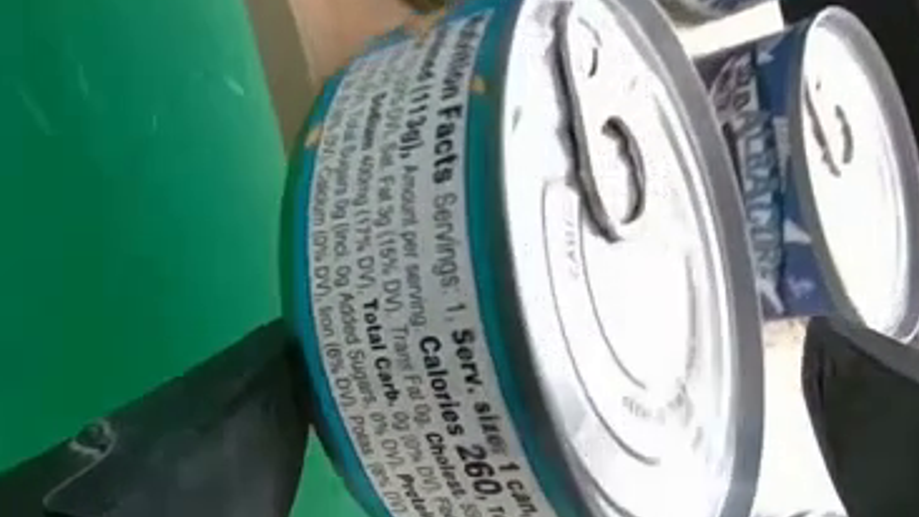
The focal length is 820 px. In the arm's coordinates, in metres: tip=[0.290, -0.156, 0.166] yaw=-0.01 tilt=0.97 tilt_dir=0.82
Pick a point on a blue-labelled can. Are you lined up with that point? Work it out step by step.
Blue-labelled can: pixel (518, 279)
Where the gripper would land if lowered vertically: (579, 358)
Error right in the picture ≈ -0.025 m
Error up in the picture ≈ 0.005 m
Picture right, in the arm's axes = (cos(yaw), sin(yaw)) = (cos(-0.01), sin(-0.01)) = (1.000, -0.010)
Picture up, in the arm's axes = (-sin(yaw), cos(yaw)) = (0.010, 1.000)
Move = error right * picture right + error up * picture up = -0.025 * (1.000, -0.010) + 0.005 * (0.010, 1.000) = (-0.025, 0.005) m
Goal = tip + move = (0.290, -0.156) + (-0.025, 0.005) = (0.265, -0.151) m
Length of the move = sqrt((-0.025)^2 + 0.005^2) = 0.025 m
Lined up (within 0.02 m)? 0.025 >= 0.02, so no
